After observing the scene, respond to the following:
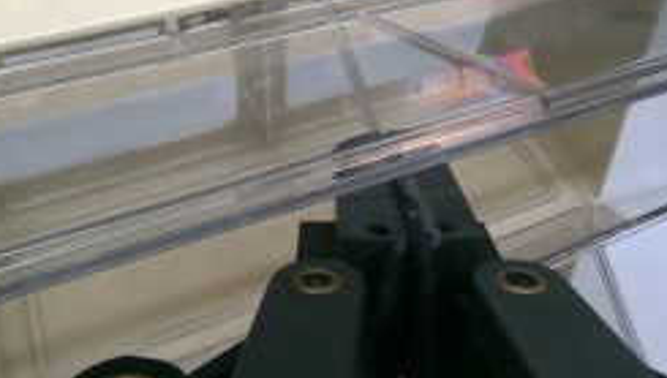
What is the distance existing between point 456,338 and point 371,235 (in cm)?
1.9

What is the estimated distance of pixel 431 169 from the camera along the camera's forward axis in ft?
0.35

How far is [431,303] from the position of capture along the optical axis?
0.278 ft

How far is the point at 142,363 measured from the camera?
0.06 meters

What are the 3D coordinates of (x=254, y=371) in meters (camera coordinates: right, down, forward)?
(-0.008, 0.019, 0.060)

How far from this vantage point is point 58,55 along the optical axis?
140mm

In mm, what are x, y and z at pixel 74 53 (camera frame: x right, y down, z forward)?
(-62, -33, 141)

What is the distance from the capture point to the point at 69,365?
218 mm

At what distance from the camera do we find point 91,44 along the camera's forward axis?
0.465ft

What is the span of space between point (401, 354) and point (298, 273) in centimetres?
2.3

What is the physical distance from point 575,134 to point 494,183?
0.144 feet

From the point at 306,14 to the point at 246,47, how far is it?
1.9 cm

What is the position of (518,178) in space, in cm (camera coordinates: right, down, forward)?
(8.7, -0.5, 27.7)

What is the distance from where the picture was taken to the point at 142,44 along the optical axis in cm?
14.7

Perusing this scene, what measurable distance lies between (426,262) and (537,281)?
0.053 ft

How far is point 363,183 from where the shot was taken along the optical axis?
0.316 feet

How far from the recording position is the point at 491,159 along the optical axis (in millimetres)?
280
